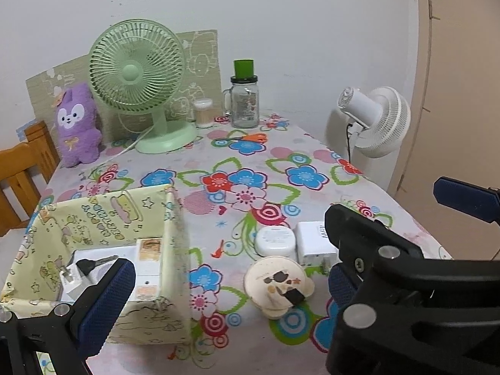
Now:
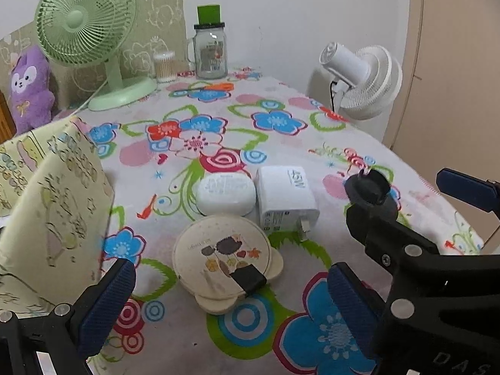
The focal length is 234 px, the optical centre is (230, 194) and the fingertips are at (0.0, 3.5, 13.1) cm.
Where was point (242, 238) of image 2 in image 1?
[289, 271]
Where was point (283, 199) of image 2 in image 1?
[315, 246]
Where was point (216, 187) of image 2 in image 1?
[270, 237]
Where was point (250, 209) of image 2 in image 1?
[292, 252]
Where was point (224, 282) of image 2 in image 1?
[280, 300]
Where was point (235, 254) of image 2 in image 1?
[285, 282]
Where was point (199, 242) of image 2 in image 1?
[261, 275]
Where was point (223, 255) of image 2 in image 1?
[278, 283]
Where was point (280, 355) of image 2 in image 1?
[314, 342]
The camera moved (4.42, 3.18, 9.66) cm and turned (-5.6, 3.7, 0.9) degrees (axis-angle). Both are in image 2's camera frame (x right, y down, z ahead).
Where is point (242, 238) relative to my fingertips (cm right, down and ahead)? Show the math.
In image 1: (289, 271)
Lens distortion: too large to triangulate
Depth by eye ≈ 17.6 cm
Right of the camera = (x − centre x) × depth / focal length = (242 − 230) × 17.6 / 234 = 0.9 cm
Down from the camera = (y − centre y) × depth / focal length = (238 − 194) × 17.6 / 234 = 3.3 cm
From the fingertips = (right, down, depth) − fingertips = (0.9, 3.3, 17.6) − (0.0, 3.5, 13.1) = (0.9, -0.2, 4.5) cm
Would the fingertips close on that exact spot? no
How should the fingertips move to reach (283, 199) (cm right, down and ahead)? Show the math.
In image 1: (315, 246)
Lens distortion: too large to triangulate
Depth by eye ≈ 18.1 cm
Right of the camera ≈ 4.2 cm
Down from the camera ≈ 0.5 cm
From the fingertips = (right, down, depth) − fingertips = (4.2, 0.5, 18.1) − (0.0, 3.5, 13.1) = (4.2, -3.0, 5.0) cm
Would the fingertips close on that exact spot? no
